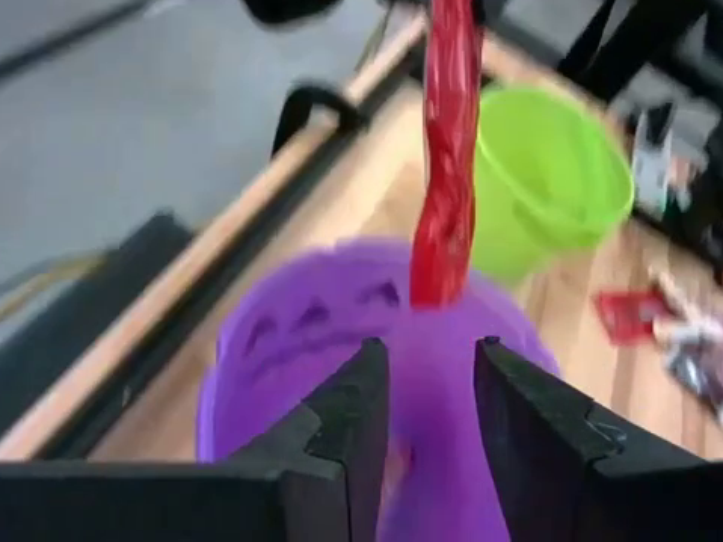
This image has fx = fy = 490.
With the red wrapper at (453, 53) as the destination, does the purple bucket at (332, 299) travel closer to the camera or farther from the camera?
closer

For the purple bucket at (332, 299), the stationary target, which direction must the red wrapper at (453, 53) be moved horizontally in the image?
left

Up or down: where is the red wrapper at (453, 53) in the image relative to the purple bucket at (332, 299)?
up

